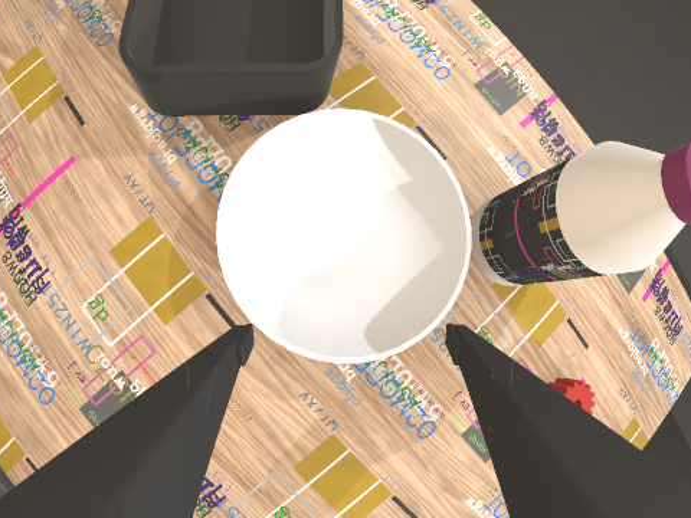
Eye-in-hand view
Identify whichever of the bowl at <343, 236> and the bottle at <598, 213> lies farther from the camera. the bowl
what is distance of point <167, 183> to the camera
No need to be exact. ~25 cm
Of point <249, 248> and point <575, 243>, which is a longer way from the camera? point <249, 248>
What is the distance between the camera and point <176, 300>? No need to be exact. ~24 cm
Depth reading at point <616, 357>? No need to be exact. ~28 cm
How far back from the lens is point <612, 363>? No need to be exact. ~28 cm
camera to point <284, 360> distance pls
No need to be exact. ~25 cm
